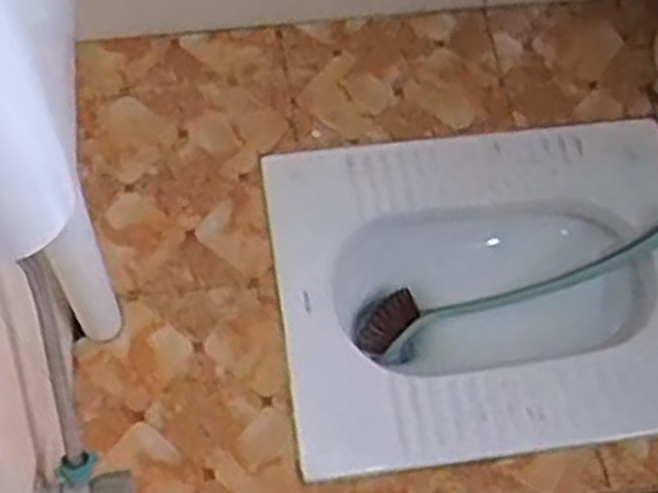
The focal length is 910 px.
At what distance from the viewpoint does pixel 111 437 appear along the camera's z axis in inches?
41.82

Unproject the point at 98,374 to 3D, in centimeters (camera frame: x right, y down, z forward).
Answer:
(-27.8, 15.5, 108.8)

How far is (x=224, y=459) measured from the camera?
106.2 centimetres

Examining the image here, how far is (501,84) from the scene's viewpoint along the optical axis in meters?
1.275

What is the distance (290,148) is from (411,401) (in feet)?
1.263

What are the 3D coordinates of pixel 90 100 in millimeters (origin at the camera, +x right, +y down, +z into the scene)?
(-335, -204, 1252)

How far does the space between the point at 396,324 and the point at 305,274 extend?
17.5cm

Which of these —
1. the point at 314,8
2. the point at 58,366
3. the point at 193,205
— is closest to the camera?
the point at 58,366

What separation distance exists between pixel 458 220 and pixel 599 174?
19.8cm

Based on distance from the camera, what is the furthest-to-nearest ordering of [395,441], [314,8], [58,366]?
[314,8], [395,441], [58,366]

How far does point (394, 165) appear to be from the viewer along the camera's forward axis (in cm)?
123.5

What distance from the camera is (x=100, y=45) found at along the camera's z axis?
1.328 meters

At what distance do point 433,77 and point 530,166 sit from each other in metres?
0.185

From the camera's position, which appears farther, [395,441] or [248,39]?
[248,39]

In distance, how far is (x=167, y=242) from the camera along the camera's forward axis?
3.825ft

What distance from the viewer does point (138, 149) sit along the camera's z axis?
4.015 feet

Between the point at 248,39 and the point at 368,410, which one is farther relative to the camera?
the point at 248,39

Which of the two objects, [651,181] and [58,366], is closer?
[58,366]

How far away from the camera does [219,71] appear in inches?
50.68

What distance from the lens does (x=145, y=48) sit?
130.3cm

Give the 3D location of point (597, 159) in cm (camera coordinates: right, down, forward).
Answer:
(36.3, -11.8, 124.2)

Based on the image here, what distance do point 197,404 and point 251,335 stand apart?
0.106m

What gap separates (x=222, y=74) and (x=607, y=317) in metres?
0.625
